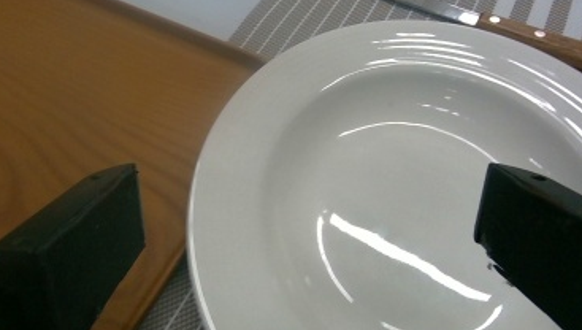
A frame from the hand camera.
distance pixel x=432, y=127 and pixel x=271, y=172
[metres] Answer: 0.094 metres
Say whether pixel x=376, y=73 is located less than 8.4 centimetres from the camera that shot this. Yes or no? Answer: no
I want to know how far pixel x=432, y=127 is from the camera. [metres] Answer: 0.191 metres
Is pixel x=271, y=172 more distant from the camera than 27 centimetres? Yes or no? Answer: no
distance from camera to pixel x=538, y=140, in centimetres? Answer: 17.5 centimetres
